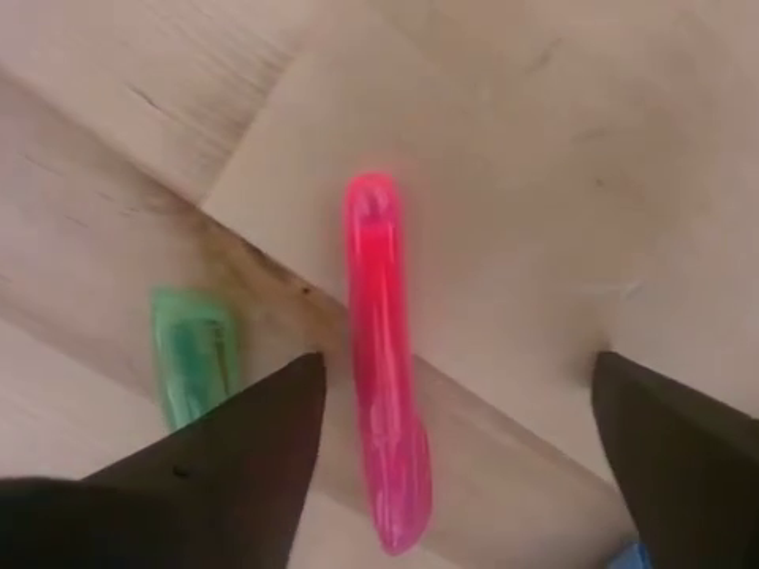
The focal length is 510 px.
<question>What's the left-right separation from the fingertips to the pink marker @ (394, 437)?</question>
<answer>Left by 1.4 cm</answer>
